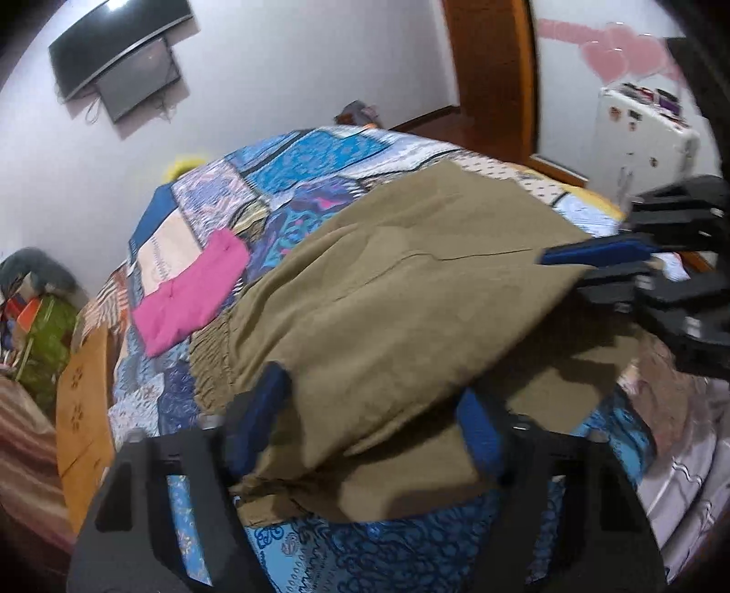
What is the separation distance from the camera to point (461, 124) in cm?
179.9

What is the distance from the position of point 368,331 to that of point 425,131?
2.139 m

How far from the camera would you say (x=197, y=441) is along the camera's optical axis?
60 mm

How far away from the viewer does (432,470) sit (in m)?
0.100

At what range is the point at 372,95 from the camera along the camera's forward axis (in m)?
1.522

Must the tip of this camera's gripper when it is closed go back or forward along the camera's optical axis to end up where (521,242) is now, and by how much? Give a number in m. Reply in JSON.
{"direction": "forward", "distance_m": 0.075}

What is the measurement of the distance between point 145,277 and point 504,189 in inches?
26.62

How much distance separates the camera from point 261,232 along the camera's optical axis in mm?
405

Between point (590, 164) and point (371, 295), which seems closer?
point (371, 295)

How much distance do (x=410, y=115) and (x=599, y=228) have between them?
2008 mm

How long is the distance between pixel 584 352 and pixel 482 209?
6.28 inches

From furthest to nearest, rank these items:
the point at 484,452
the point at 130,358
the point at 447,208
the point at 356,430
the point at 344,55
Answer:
the point at 344,55 > the point at 130,358 > the point at 447,208 > the point at 356,430 > the point at 484,452

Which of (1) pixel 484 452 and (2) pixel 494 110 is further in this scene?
(2) pixel 494 110

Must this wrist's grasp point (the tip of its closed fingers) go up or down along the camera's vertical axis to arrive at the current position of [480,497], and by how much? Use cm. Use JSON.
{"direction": "down", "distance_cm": 5.6}

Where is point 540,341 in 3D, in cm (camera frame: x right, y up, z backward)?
(9.5, -2.6, -13.1)

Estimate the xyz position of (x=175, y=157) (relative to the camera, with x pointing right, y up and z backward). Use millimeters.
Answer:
(-962, 686, -1044)

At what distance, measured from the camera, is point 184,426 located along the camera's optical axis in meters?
0.240

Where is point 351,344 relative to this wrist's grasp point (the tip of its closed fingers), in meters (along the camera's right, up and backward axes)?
(-0.005, 0.015, 0.024)

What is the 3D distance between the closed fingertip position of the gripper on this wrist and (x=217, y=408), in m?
0.109

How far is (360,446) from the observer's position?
0.094 m

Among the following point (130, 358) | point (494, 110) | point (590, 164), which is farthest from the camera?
point (494, 110)

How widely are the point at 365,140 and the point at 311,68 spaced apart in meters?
1.221

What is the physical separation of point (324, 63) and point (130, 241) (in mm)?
1421

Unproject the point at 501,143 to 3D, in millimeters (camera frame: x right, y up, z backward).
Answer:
(889, 991, -1506)

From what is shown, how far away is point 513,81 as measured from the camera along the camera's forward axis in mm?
1328

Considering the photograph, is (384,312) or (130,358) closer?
(384,312)

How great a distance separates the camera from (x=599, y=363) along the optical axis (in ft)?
0.381
